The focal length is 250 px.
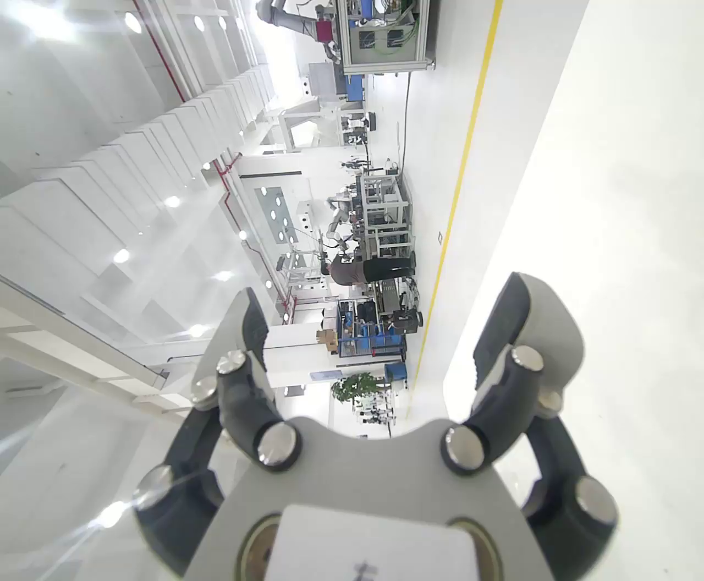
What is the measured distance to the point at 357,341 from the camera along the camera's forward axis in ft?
18.107

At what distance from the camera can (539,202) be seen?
299mm

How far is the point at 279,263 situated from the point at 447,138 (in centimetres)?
570.3

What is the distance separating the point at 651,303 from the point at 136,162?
4865mm

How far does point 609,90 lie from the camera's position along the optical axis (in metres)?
0.210

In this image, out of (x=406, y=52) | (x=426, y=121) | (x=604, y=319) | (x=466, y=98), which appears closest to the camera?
(x=604, y=319)

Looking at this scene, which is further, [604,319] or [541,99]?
[541,99]

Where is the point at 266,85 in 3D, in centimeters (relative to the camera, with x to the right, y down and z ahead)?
(-248.1, -434.1, 569.9)

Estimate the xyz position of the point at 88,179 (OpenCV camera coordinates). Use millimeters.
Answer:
(-3287, -1072, 2830)

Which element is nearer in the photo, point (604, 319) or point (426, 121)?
point (604, 319)

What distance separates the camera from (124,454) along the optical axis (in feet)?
11.347

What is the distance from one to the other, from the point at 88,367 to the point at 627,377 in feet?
18.549

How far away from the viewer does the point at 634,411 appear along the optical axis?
210 mm

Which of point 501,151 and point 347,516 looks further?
point 501,151

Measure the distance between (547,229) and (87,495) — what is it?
517.9 cm

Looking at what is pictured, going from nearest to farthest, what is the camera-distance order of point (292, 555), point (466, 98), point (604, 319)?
point (292, 555) < point (604, 319) < point (466, 98)

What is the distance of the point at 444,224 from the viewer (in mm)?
2634

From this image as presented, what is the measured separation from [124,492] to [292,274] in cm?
477.6

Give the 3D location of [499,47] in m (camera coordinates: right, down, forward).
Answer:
(0.724, -1.289, 1.411)

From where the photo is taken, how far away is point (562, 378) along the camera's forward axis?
0.075 m

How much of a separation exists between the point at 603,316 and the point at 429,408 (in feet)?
13.502

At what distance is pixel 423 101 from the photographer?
2.885 metres

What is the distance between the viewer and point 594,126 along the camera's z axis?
224 millimetres
